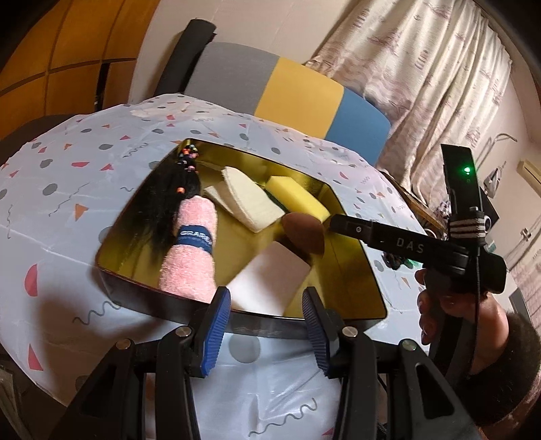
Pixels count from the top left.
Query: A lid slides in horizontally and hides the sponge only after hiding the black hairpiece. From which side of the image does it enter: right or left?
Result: Left
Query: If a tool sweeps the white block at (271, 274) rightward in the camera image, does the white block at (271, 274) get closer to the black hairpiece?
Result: No
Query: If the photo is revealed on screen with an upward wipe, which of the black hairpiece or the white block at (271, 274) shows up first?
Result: The white block
